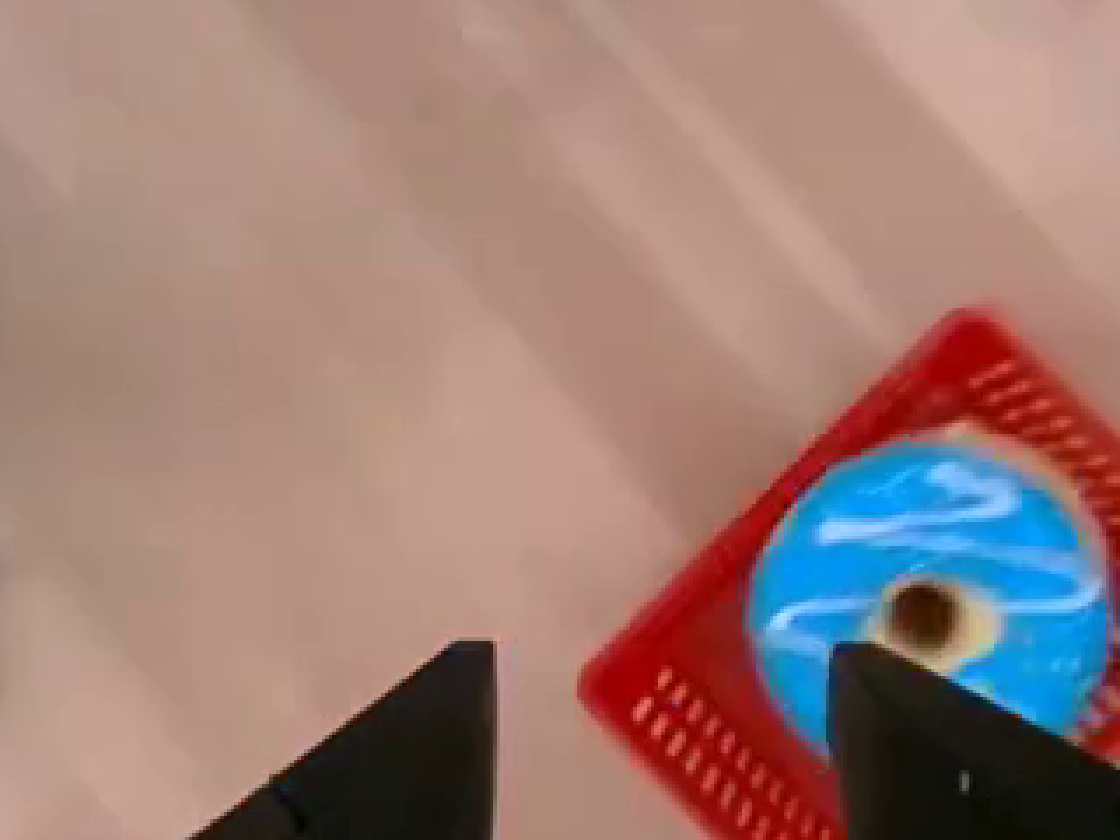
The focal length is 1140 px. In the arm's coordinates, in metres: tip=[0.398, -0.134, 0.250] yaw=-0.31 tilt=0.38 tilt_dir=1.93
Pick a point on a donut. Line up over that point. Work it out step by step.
Donut: pixel (925, 596)
Where the gripper would land: (781, 526)
Offset right in the picture: about 0.034 m
Offset up in the picture: about -0.015 m
Picture right, in the arm's axes = (cos(yaw), sin(yaw)) = (cos(-0.31), sin(-0.31)) = (0.952, -0.305)
Picture up, in the arm's axes = (-sin(yaw), cos(yaw)) = (0.305, 0.952)
Move = offset right * picture right + offset up * picture up = 0.034 * (0.952, -0.305) + (-0.015) * (0.305, 0.952) = (0.028, -0.025) m
Target = tip + move = (0.398, -0.134) + (0.028, -0.025) = (0.426, -0.159) m
Distance to move = sqrt(0.028^2 + (-0.025)^2) = 0.038 m
Lined up to begin with (within 0.02 m)? 0.038 >= 0.02, so no
